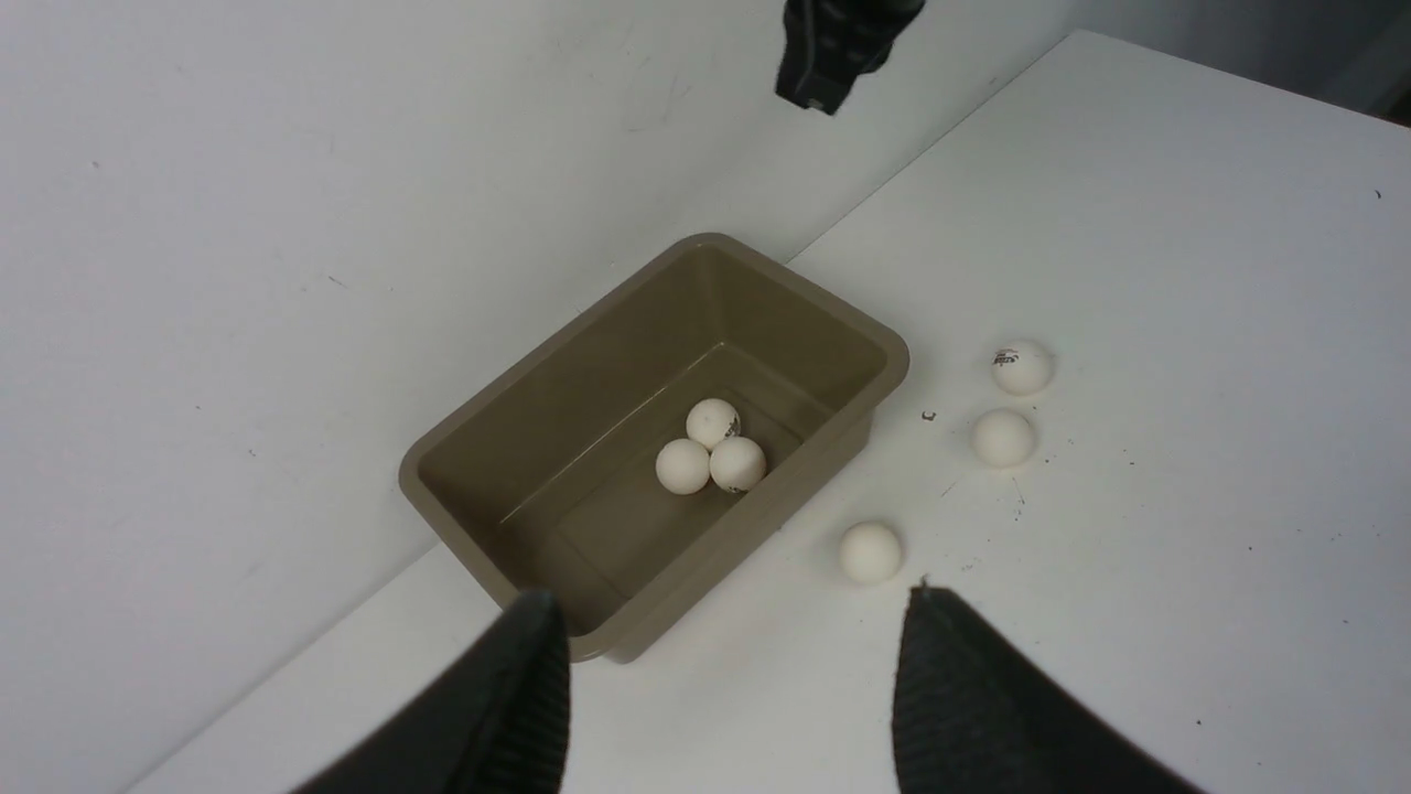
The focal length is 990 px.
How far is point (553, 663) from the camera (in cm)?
10.6
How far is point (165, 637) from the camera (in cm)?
63.8
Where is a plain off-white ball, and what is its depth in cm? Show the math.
Location: (1001, 433)
Endpoints: (980, 417), (1024, 460)
Size in the image = sqrt((1024 - 980)^2 + (460 - 417)^2) = 62 px
Actual size: about 4.0 cm
Depth = focal length * actual size / size in the image = 990 * 4.0 / 62 = 63.9 cm
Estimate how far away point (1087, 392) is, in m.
0.701
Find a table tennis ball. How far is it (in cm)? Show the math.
Location: (684, 459)
Endpoints: (682, 439), (682, 494)
Size in the image = 494 - 439 = 55 px
Actual size: about 3.9 cm
Depth = focal length * actual size / size in the image = 990 * 3.9 / 55 = 70.2 cm
